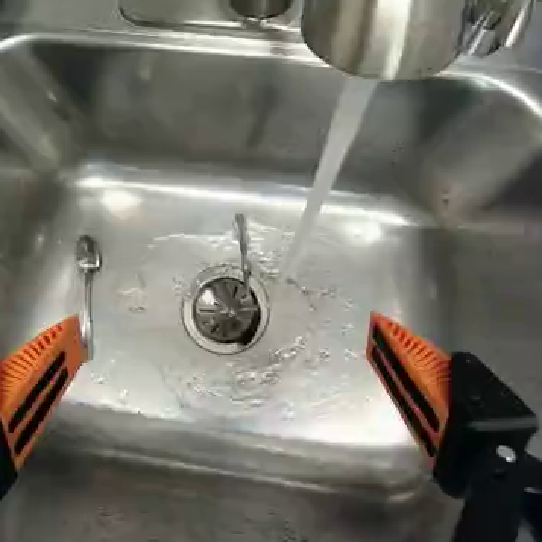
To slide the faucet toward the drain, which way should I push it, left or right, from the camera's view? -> left
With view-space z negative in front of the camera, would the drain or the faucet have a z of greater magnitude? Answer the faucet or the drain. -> the drain
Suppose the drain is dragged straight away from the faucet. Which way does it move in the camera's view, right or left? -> left
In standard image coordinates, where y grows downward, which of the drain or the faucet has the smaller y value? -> the faucet
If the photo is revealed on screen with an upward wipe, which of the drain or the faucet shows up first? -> the drain
